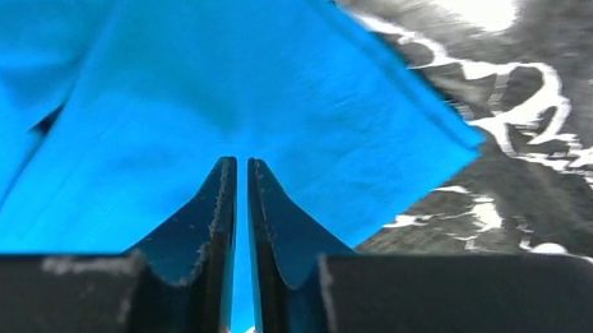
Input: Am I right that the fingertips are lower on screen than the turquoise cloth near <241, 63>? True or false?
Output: True.
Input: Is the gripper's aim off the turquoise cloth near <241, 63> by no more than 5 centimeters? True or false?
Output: True.
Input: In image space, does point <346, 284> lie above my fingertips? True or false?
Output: False.
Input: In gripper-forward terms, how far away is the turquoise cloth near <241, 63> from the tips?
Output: 2.0 centimeters.
